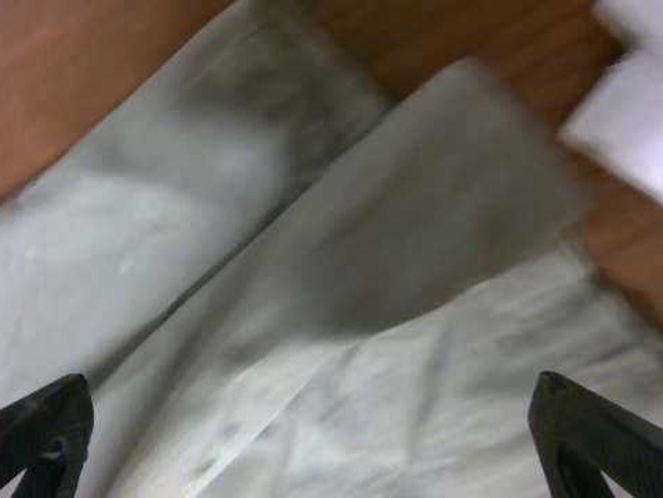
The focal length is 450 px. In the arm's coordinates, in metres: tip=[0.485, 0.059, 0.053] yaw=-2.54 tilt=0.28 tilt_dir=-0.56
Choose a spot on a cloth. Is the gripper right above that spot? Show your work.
Cloth: at (292, 306)
Going straight down, the gripper lands at: (328, 323)
Offset right in the image ≈ -0.012 m
Offset up in the image ≈ 0.005 m
Image right, in the arm's axes = (cos(yaw), sin(yaw)) = (cos(-2.54), sin(-2.54)) = (-0.824, -0.566)
Image up, in the arm's axes = (-sin(yaw), cos(yaw)) = (0.566, -0.824)
Move = offset right · image right + offset up · image up = -0.012 · (-0.824, -0.566) + 0.005 · (0.566, -0.824) = (0.013, 0.003) m
Target = tip + move = (0.485, 0.059) + (0.013, 0.003) = (0.498, 0.062) m
Length of the move = √(0.013² + 0.003²) = 0.013 m
Lined up (within 0.02 m)? 0.013 < 0.02, so yes
